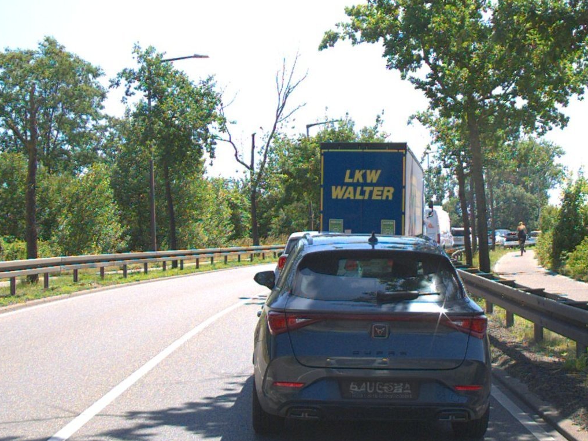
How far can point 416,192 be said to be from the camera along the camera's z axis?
33.5 m

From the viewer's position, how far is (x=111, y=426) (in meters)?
7.03

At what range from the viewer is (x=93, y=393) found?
27.9 ft

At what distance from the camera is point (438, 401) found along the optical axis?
5.84 m

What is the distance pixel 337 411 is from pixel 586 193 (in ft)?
107

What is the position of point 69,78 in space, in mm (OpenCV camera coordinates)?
(-14627, -8809, 61007)

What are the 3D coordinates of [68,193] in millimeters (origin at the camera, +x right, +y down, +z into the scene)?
(-11602, -1338, 48201)

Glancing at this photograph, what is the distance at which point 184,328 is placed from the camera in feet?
45.9

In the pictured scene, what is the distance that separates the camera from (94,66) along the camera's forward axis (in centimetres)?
5943

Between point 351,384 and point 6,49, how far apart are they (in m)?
59.5

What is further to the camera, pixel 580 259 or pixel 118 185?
pixel 118 185

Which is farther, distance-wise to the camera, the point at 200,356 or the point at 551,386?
the point at 200,356

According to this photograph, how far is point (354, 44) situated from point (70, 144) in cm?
4203

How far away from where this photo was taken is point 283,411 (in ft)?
19.6

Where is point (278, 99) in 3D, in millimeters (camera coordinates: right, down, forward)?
(-745, -5739, 46338)

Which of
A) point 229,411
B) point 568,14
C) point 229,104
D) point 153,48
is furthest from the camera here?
point 229,104

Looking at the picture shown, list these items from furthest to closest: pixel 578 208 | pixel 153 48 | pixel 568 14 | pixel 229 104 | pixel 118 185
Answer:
pixel 118 185 > pixel 229 104 > pixel 153 48 > pixel 578 208 > pixel 568 14

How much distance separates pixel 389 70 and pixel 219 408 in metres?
15.9

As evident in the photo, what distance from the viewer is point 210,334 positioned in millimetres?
13247

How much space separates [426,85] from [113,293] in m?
8.85

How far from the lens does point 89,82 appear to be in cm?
5995

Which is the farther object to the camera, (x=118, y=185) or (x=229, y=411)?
(x=118, y=185)

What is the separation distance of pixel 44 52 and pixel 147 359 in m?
51.6
